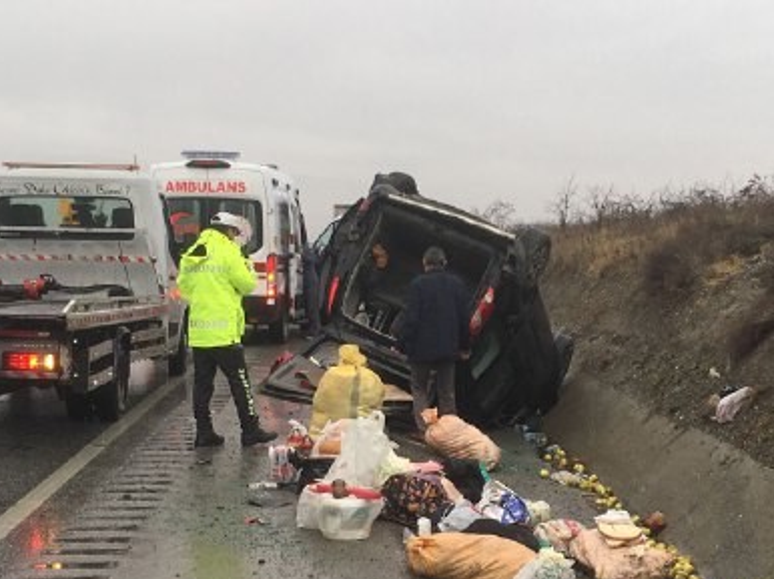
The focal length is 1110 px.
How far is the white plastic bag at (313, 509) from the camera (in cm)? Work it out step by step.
Edges: (317, 483), (304, 529)
True size ≈ 28.1 cm
Size in the image = √((317 - 304)² + (529 - 483)²) = 48 px
Distance from the camera = focal length · true size / size in the image = 1110 · 28.1 / 48 = 649.8 cm
